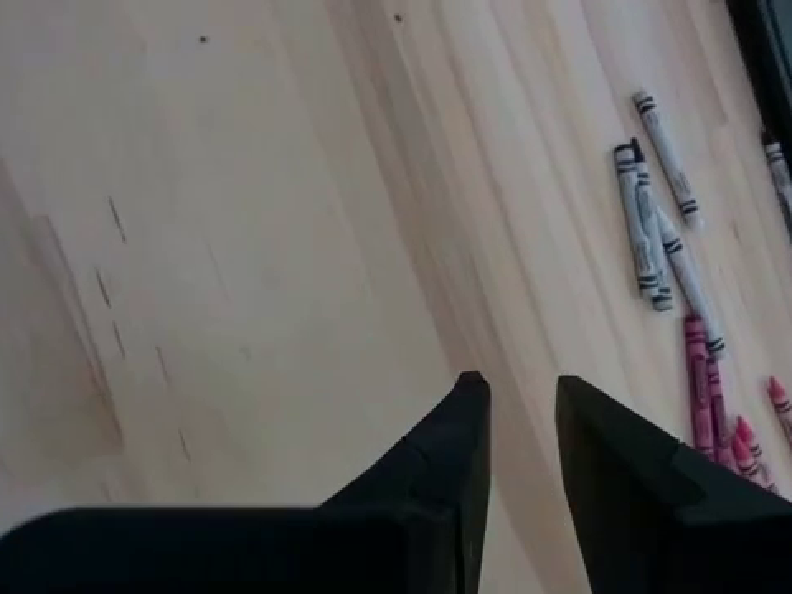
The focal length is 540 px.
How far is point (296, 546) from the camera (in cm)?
3.5
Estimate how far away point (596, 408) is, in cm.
8.7
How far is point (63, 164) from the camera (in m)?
0.16
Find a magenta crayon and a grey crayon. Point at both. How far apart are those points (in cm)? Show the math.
Magenta crayon: at (744, 431), depth ≈ 30.0 cm
Grey crayon: at (642, 99), depth ≈ 28.8 cm
Difference in the image plane ≈ 19.1 cm
Depth difference = 30.0 - 28.8 = 1.2 cm
Straight-line distance = √(difference in the image plane² + depth difference²) = √(19.1² + 1.2²) = 19.1 cm
